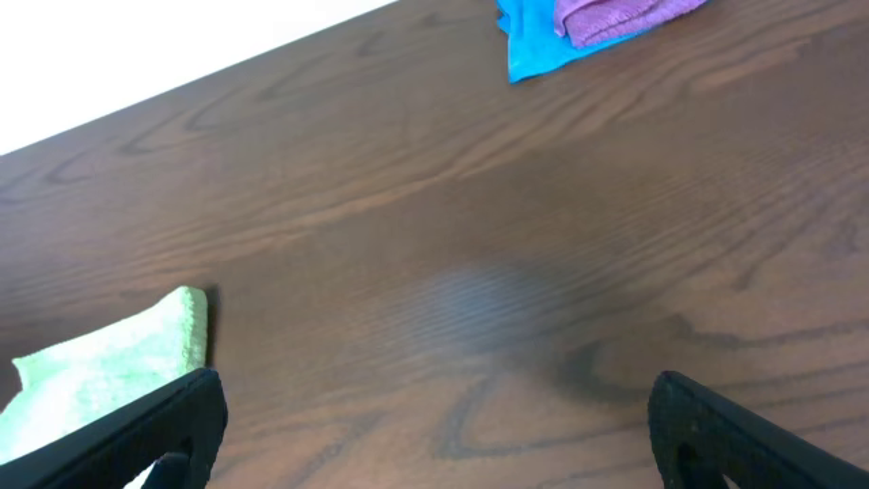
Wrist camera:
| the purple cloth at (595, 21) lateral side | right |
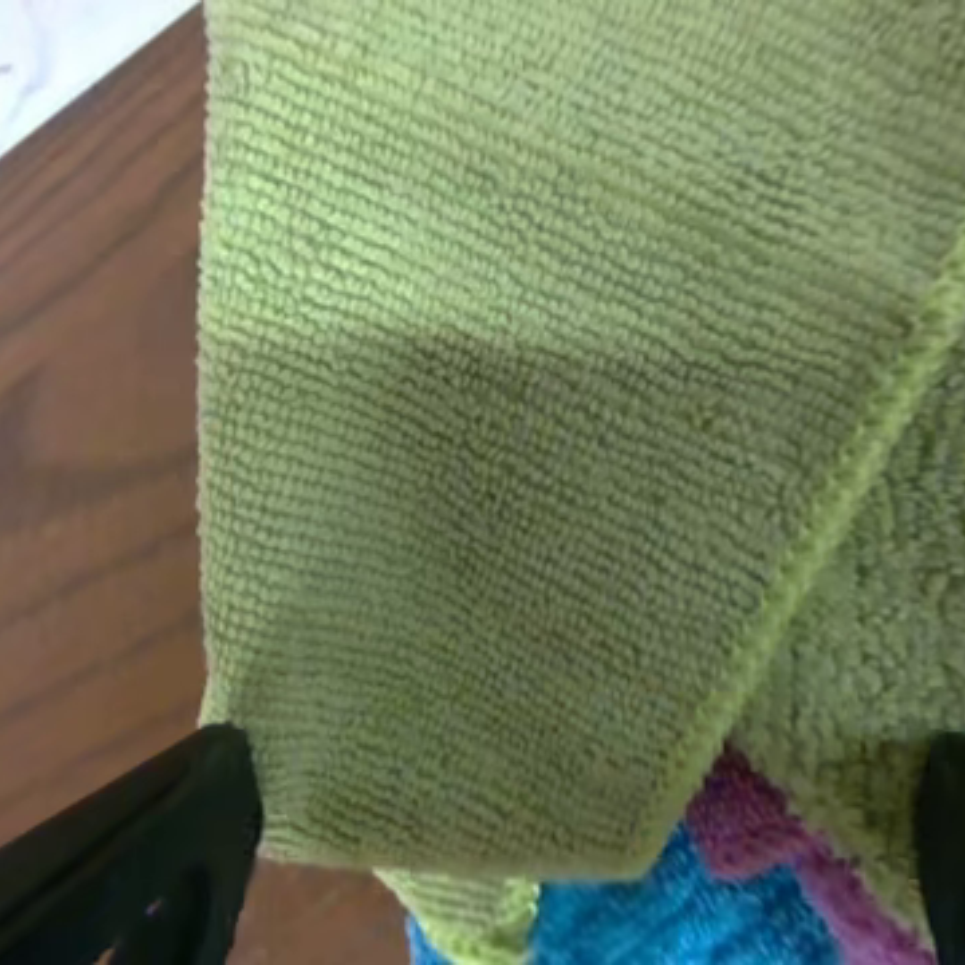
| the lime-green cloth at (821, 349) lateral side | right |
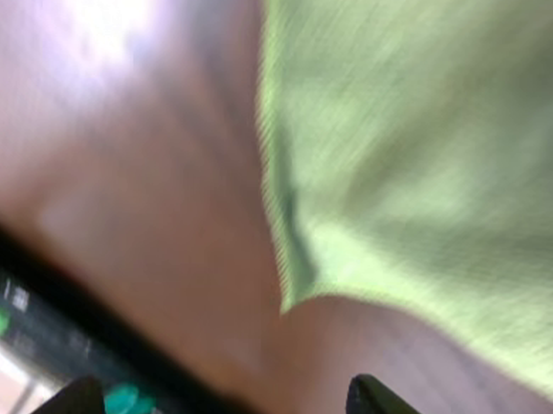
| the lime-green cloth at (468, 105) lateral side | right |
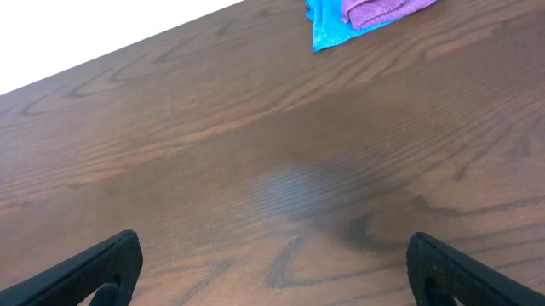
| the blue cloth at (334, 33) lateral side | right |
